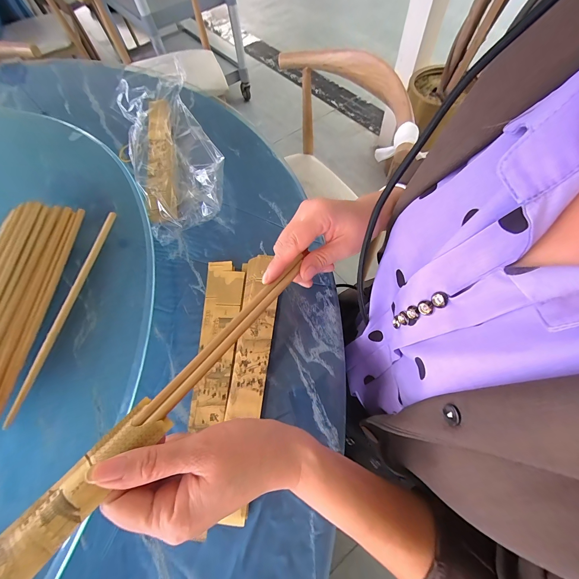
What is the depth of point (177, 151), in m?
0.411
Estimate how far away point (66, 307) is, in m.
0.308
